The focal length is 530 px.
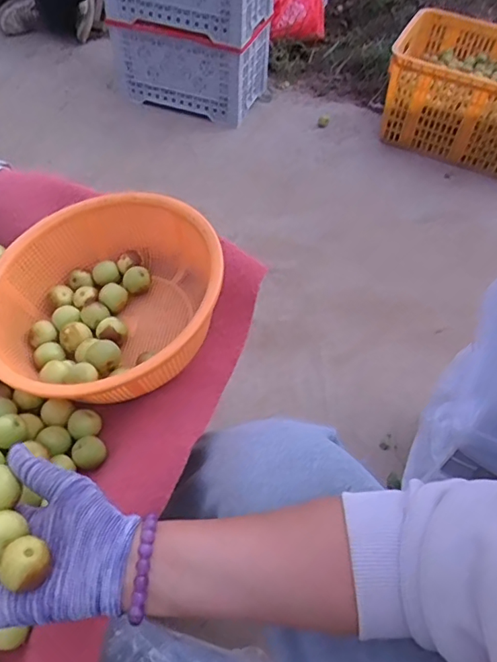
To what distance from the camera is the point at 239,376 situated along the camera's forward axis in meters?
1.05

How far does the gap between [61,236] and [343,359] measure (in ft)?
2.19

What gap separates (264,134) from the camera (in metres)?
1.46

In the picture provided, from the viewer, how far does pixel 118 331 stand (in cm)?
59.3

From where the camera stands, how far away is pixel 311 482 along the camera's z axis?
1.393 feet

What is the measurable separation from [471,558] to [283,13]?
1.60 meters

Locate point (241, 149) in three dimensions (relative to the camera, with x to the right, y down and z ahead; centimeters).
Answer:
(-2.0, -49.7, 146.4)

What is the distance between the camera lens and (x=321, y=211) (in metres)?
1.40

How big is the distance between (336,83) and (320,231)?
0.42m

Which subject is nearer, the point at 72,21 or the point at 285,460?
the point at 285,460

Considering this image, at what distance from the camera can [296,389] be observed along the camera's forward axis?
1036mm

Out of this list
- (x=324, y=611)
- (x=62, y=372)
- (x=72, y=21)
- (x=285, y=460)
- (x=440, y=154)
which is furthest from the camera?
(x=72, y=21)

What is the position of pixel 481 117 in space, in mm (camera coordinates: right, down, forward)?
(499, -457, 1139)

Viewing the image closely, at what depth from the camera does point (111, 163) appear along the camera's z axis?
1.45 meters

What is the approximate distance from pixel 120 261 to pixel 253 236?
0.82m

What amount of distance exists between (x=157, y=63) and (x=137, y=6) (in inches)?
5.40

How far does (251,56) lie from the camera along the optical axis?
136.8cm

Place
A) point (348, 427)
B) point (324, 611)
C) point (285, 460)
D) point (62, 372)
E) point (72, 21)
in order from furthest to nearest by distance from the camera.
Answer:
point (72, 21) → point (348, 427) → point (62, 372) → point (285, 460) → point (324, 611)

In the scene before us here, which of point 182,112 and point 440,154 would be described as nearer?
point 440,154

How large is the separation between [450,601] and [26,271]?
537 millimetres

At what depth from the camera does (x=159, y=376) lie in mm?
531

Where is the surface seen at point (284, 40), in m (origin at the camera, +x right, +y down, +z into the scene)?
(0.104, -0.826, 1.524)
